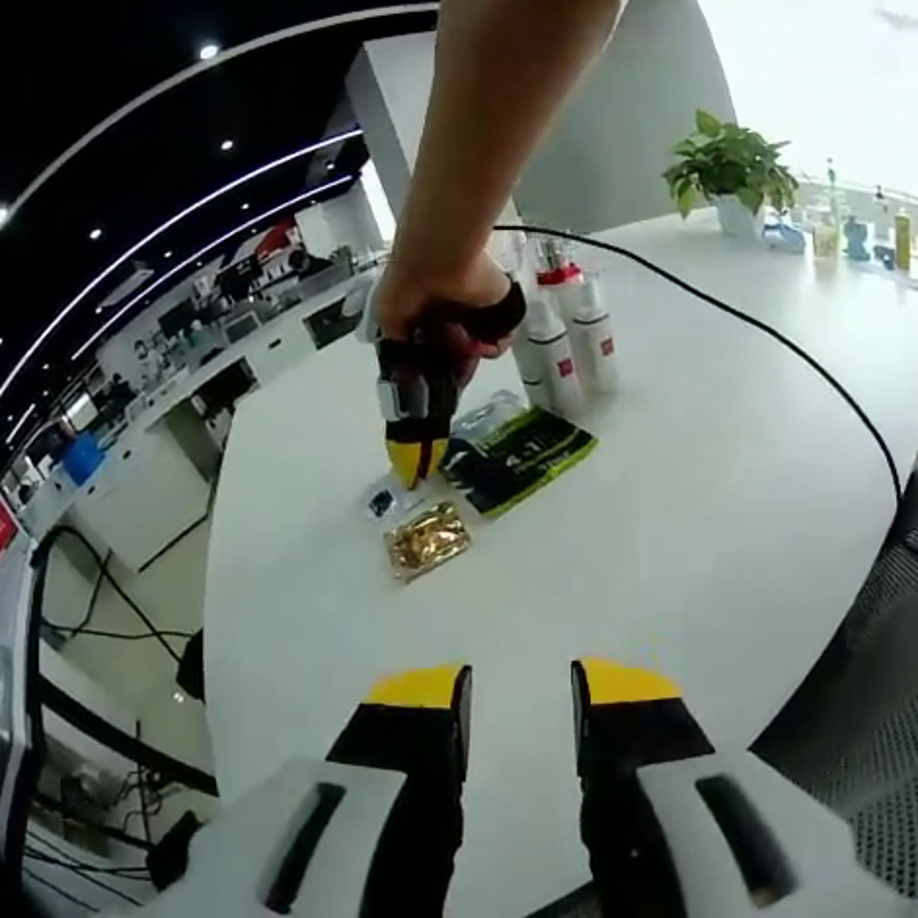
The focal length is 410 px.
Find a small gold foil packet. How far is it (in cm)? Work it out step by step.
Location: (433, 536)
Opposite edges: (392, 560), (460, 522)
Apparent size = √((460 − 392)² + (560 − 522)²) = 78 px
Real size ≈ 6.2 cm
Distance = focal length × real size / apparent size = 410 × 6.2 / 78 = 32.6 cm
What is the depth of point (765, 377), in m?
0.35
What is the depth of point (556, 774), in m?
0.16
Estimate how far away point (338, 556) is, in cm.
33.2
